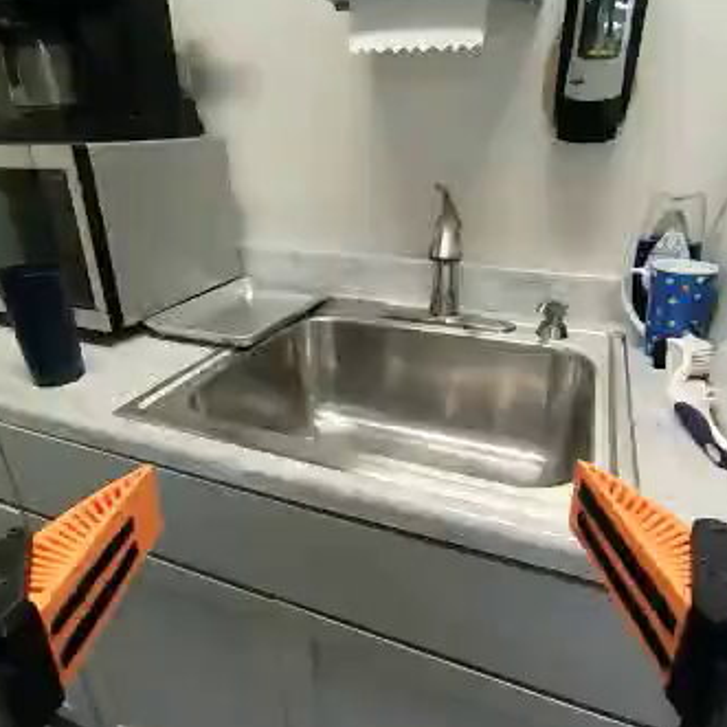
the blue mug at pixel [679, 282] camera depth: 28.5 in.
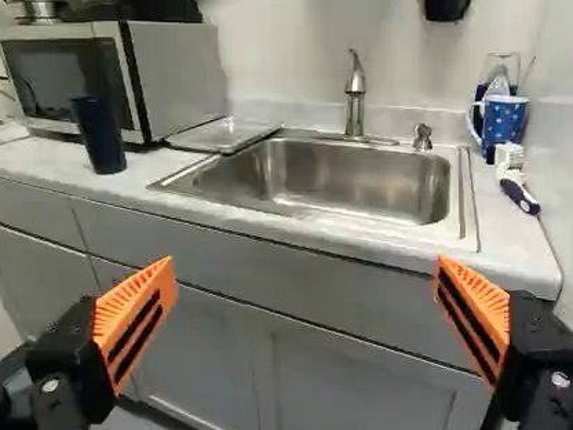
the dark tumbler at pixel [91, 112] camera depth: 26.2 in.
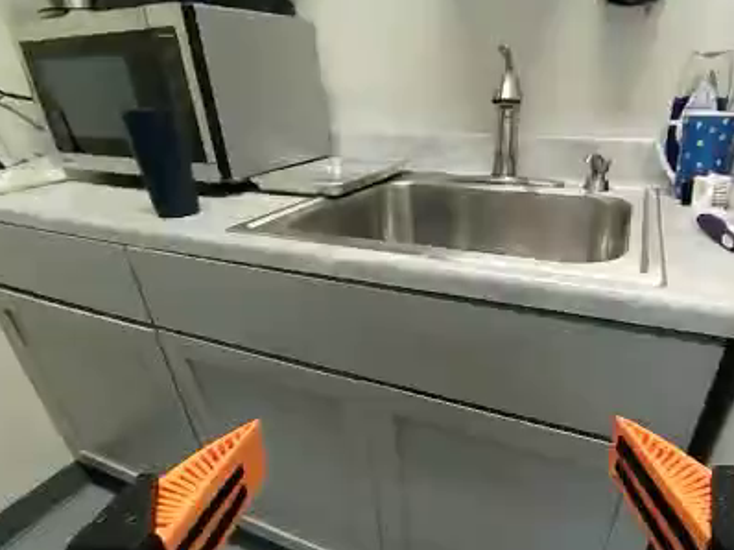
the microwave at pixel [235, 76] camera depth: 32.5 in.
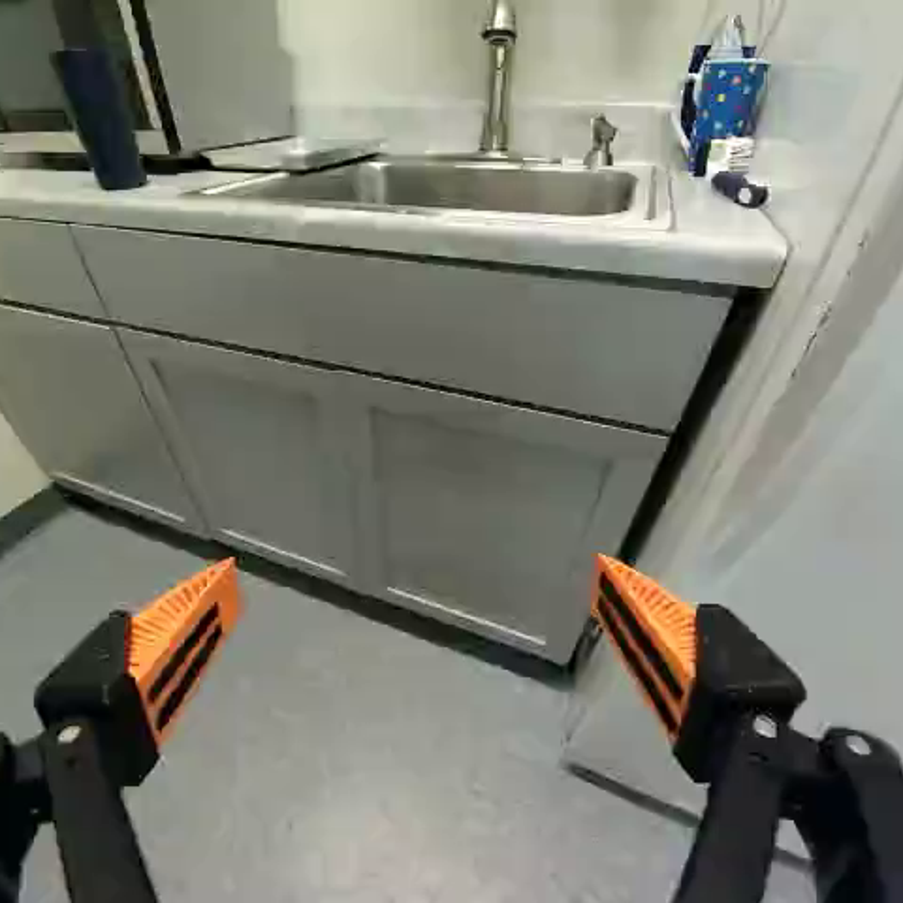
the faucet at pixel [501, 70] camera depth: 30.0 in.
